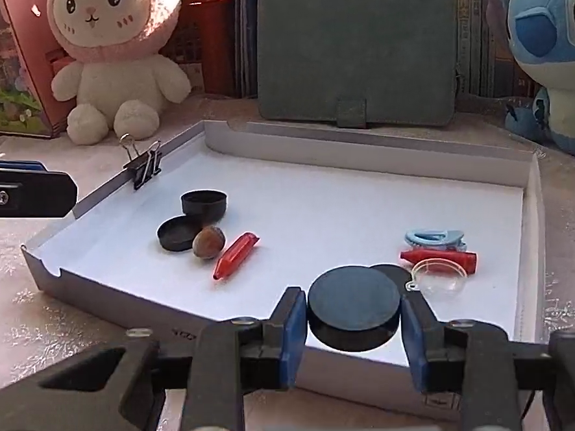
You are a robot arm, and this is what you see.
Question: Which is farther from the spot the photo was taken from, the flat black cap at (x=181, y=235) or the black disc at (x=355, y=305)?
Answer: The flat black cap is the farther one.

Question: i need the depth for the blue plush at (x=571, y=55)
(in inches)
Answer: Roughly 15 inches from the viewpoint.

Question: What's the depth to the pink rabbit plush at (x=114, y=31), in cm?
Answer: Its depth is about 45 centimeters.

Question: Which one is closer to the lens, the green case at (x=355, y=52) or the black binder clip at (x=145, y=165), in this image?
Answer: The nearer one is the black binder clip.

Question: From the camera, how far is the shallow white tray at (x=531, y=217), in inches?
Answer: I'd say 12 inches.

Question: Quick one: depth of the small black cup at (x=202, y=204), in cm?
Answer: I'd estimate 33 centimeters.

